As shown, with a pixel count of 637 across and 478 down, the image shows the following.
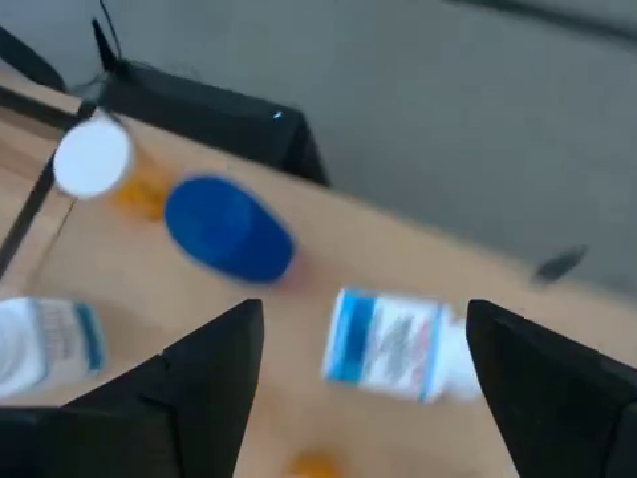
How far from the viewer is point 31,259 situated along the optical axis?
30.0 cm

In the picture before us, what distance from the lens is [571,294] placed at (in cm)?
24.6

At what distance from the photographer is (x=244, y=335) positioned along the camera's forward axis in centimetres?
8.7

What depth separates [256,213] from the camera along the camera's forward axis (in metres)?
0.20

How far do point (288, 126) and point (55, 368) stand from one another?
684 mm

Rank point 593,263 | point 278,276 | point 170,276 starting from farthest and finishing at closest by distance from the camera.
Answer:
point 593,263
point 170,276
point 278,276

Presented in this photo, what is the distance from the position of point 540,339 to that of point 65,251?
31.6cm

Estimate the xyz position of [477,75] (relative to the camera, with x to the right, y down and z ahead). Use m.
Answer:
(0.506, -0.523, 1.355)

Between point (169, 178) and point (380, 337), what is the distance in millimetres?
176

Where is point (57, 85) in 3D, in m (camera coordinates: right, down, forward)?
(-0.364, -0.214, 0.607)

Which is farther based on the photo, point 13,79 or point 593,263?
point 593,263

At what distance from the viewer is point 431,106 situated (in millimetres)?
1351

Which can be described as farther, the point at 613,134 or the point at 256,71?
the point at 256,71

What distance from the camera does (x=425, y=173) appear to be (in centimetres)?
130.0

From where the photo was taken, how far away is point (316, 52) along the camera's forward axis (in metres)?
1.47

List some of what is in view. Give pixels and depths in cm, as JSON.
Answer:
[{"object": "tipped bottle", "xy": [393, 347], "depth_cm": 21.8}]

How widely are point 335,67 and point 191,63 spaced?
1.682 feet

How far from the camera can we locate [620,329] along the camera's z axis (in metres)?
0.24
